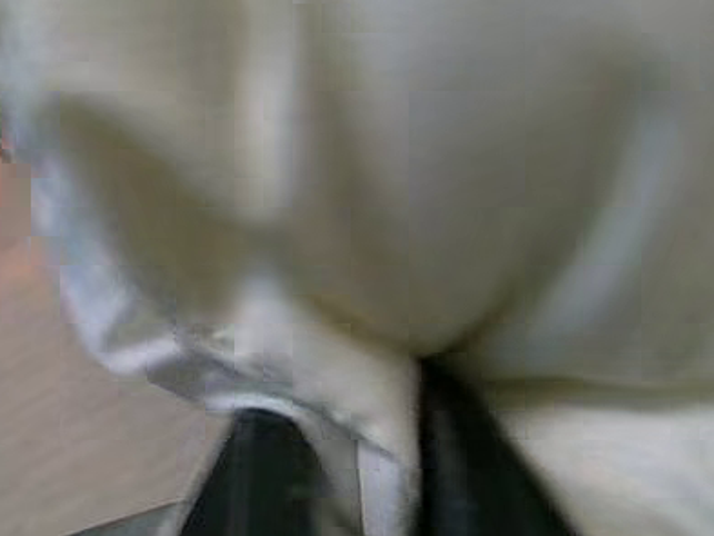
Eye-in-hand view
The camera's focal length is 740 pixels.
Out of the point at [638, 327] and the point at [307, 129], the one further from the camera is the point at [638, 327].
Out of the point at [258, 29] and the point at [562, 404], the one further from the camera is the point at [562, 404].
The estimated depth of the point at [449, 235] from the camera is 3.0 inches.
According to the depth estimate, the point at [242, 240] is 3.0 inches from the camera.
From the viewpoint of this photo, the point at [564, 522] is 3.1 inches away.
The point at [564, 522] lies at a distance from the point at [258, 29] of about 2.3 inches.
